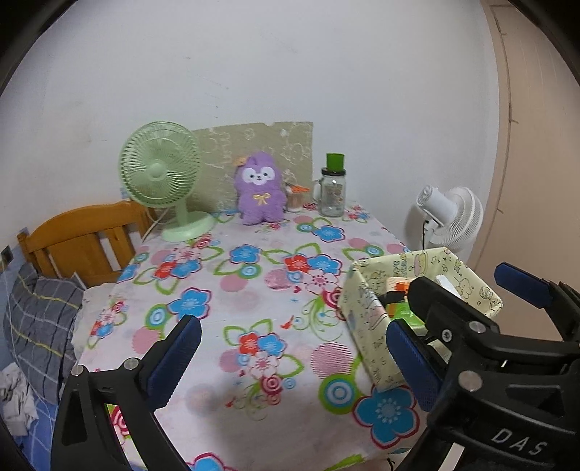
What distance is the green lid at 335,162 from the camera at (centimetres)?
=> approx. 57.5cm
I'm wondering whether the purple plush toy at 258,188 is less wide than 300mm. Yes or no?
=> yes
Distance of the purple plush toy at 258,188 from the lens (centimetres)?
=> approx. 59.4cm
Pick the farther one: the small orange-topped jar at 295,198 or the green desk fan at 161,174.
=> the small orange-topped jar
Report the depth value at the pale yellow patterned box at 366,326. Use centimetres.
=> approx. 24.3cm
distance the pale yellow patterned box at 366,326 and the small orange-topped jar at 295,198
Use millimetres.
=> approx. 497mm
